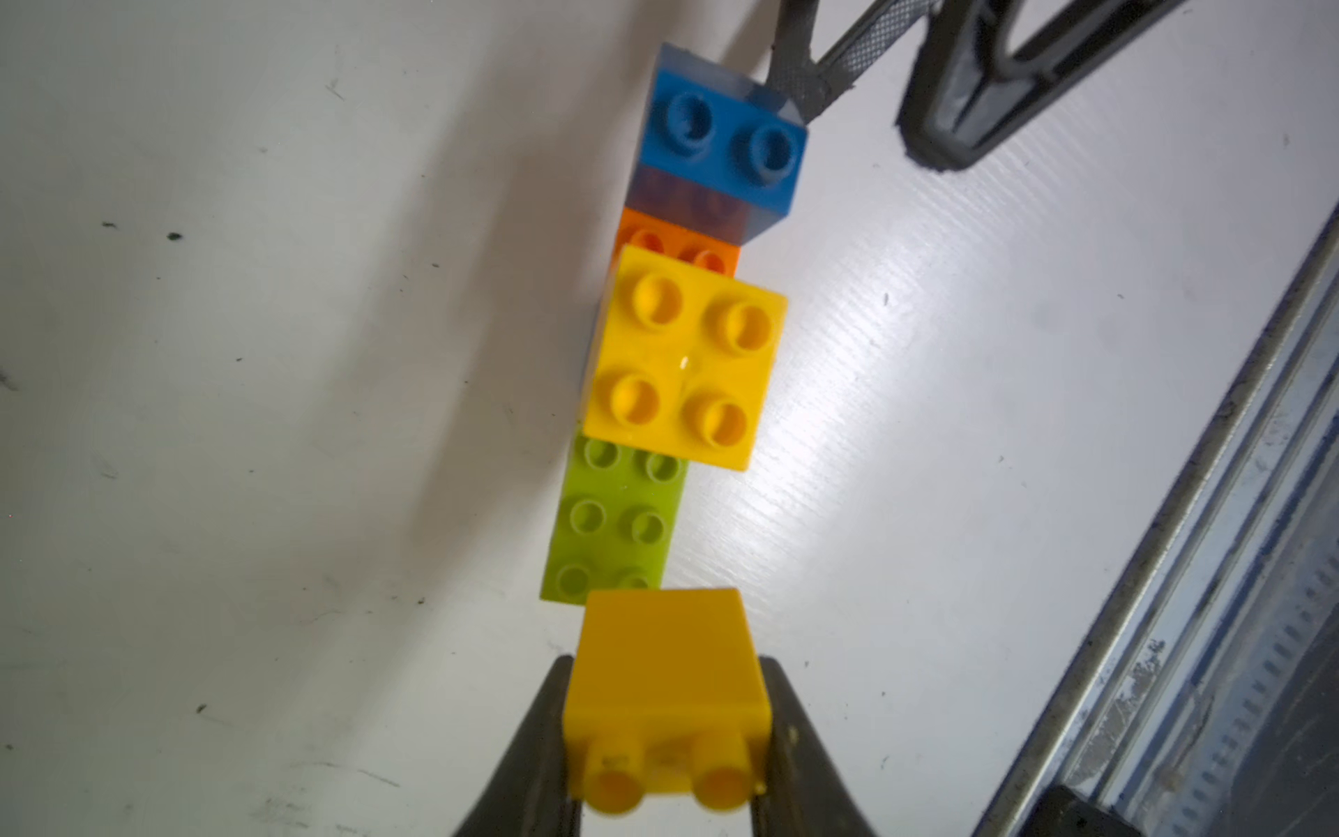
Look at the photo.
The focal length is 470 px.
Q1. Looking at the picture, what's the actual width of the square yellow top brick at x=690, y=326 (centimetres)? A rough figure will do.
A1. I'd estimate 3 centimetres.

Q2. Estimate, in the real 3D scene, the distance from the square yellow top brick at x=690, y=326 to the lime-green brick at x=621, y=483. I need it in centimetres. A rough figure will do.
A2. approx 4 centimetres

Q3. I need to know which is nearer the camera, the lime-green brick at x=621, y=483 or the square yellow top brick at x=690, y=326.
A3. It's the square yellow top brick.

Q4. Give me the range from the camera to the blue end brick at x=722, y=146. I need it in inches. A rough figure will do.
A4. Roughly 4 inches.

